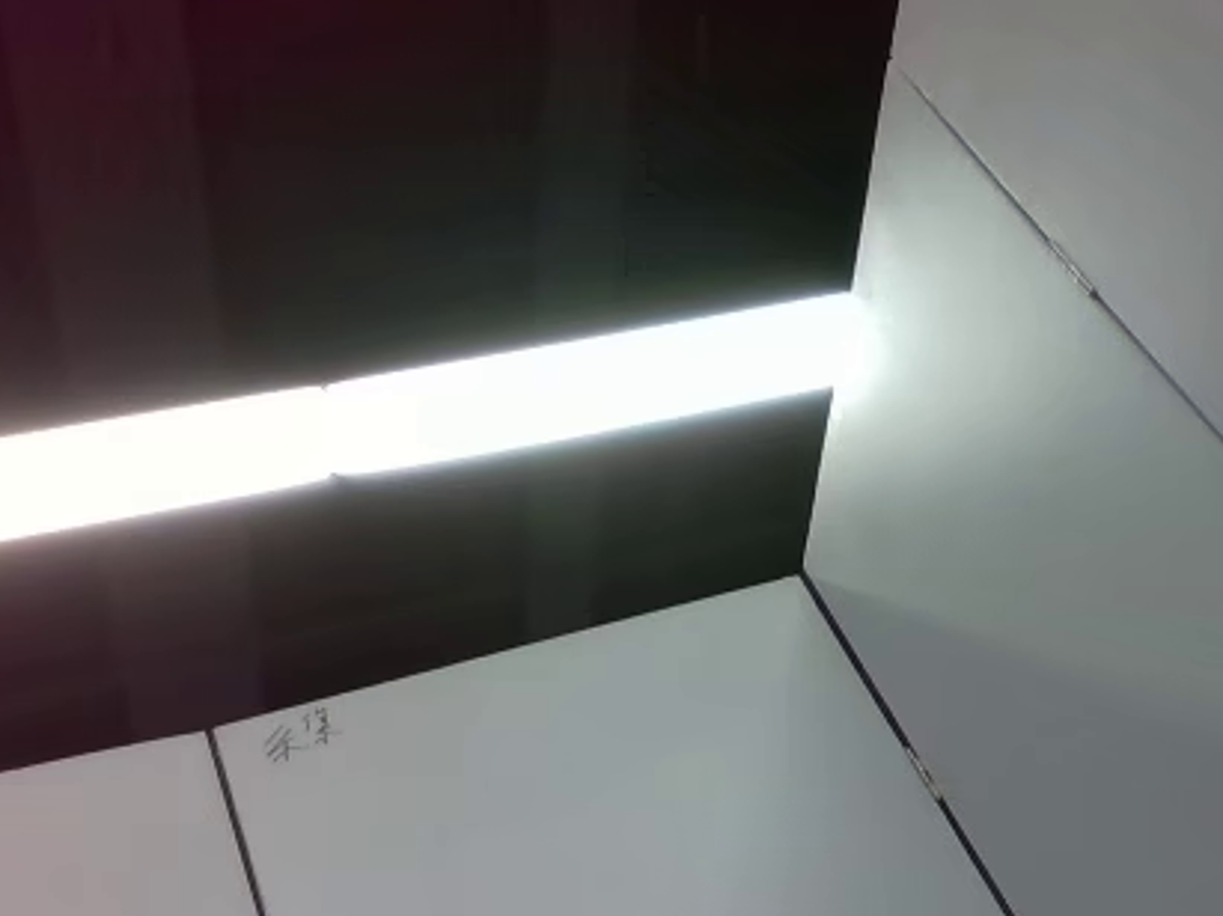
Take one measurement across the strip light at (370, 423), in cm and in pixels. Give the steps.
Actual span ~ 11.8 cm
Edge pixels: (362, 378), (380, 475)
Span in the image = sqrt((380 - 362)**2 + (475 - 378)**2) = 99 px
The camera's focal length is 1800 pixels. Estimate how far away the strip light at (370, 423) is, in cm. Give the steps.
Distance from the camera = focal length * actual span / span in the image = 1800 * 11.8 / 99 = 214.5 cm
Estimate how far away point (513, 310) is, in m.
2.350
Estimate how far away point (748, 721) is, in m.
1.219
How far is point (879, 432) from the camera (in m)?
1.162
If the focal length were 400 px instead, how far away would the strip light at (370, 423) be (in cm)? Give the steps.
Distance from the camera = focal length * actual span / span in the image = 400 * 11.8 / 99 = 47.7 cm
